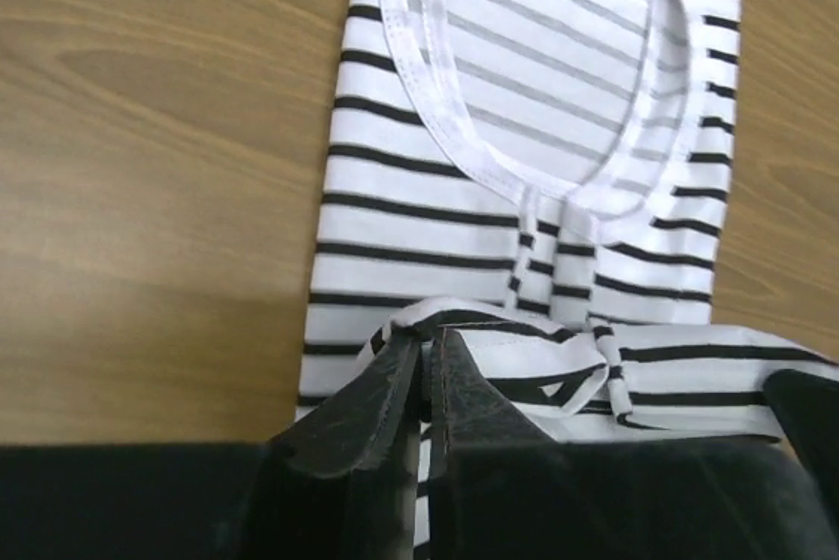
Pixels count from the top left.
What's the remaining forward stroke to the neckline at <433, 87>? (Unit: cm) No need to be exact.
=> Roughly 13 centimeters
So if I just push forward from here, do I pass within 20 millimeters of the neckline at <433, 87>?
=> Yes
